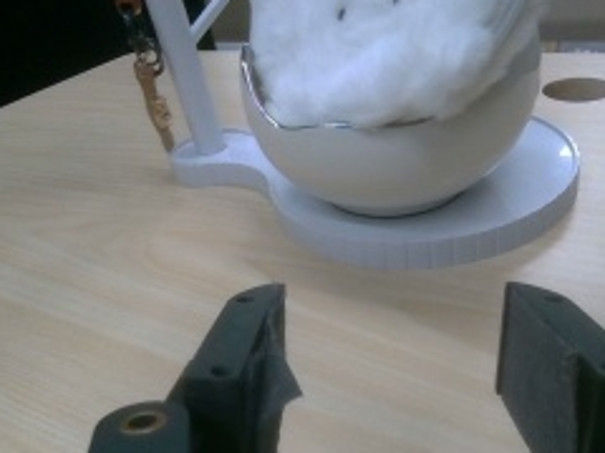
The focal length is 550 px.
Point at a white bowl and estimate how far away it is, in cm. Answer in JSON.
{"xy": [404, 152], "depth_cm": 21.2}
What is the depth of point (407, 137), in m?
0.21
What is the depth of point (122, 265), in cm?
29.1
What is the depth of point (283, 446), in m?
0.18
